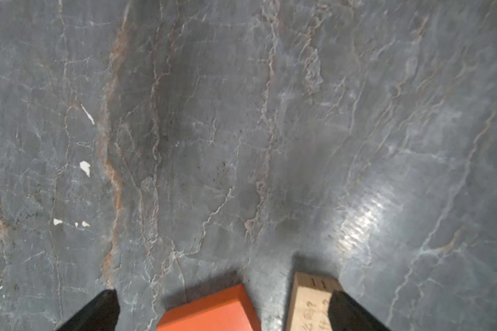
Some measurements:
(1) Align with the orange brick: left or right?
Solution: I'd say left.
(2) In the direction the fingers point, how far is the orange brick ahead of the jaws, in mm?
Solution: Roughly 17 millimeters.
